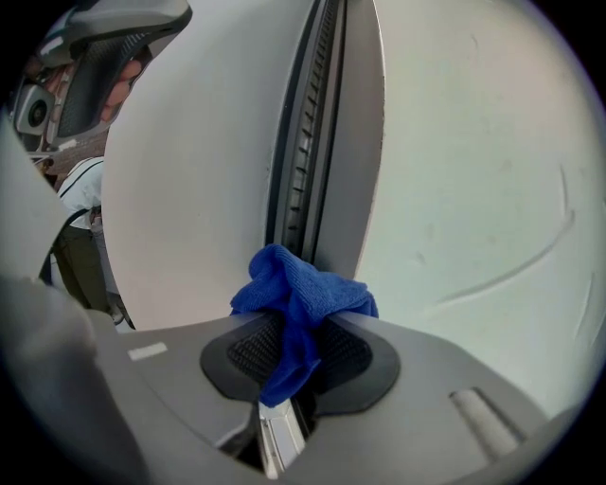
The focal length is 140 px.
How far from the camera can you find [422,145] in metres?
0.079

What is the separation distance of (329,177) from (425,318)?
0.127 meters

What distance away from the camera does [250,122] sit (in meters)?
0.156

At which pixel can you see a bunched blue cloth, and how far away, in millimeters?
(298, 290), 94 millimeters

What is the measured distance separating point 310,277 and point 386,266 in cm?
6.8

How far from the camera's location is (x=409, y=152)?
3.59 inches

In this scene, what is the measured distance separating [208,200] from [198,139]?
8.4 cm

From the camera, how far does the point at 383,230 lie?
0.389ft

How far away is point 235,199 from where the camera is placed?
0.180 meters

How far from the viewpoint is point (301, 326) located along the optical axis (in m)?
0.095

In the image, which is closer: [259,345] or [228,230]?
[259,345]

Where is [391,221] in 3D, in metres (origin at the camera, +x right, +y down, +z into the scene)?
(0.075, -0.015, 0.110)

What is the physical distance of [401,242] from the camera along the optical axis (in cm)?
10.0

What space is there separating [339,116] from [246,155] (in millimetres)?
129

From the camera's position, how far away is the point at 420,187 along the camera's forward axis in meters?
0.085

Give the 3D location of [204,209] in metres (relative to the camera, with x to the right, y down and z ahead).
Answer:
(-0.132, -0.038, 0.168)

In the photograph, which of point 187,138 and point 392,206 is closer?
point 392,206

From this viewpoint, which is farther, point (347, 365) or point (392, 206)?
point (392, 206)
